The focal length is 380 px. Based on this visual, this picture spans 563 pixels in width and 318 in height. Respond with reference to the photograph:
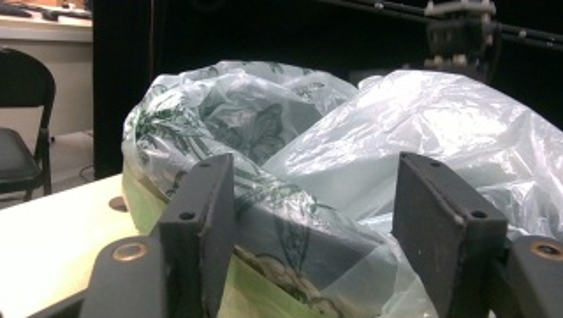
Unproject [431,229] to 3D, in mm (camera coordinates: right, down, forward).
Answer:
(33, 15, 83)

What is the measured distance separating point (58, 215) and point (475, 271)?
56.8 centimetres

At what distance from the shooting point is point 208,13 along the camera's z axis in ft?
5.251

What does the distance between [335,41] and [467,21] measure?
1053mm

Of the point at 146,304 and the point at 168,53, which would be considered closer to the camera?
the point at 146,304

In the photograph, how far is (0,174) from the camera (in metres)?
1.017

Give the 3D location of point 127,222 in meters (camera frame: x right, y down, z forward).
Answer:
(-0.220, 0.091, 0.541)

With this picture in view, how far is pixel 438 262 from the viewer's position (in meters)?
0.079

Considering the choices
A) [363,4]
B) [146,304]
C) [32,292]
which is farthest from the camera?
[363,4]

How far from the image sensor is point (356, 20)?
129.3 cm

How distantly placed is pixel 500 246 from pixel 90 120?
6.604 feet

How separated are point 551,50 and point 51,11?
6.318 ft

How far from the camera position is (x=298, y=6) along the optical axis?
54.68 inches

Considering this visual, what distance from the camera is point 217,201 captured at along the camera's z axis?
82 mm

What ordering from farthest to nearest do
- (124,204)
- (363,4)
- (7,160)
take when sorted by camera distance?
1. (363,4)
2. (7,160)
3. (124,204)

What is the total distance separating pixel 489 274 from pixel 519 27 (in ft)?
4.162

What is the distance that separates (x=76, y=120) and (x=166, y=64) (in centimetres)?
52.1

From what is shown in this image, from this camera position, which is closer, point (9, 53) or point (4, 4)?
point (9, 53)

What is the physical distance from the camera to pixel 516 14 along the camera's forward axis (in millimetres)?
1088

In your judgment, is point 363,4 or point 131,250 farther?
point 363,4

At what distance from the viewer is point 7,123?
143.8cm

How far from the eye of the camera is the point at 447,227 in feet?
0.249

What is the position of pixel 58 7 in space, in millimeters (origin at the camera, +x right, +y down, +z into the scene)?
(-1113, -757, 1880)
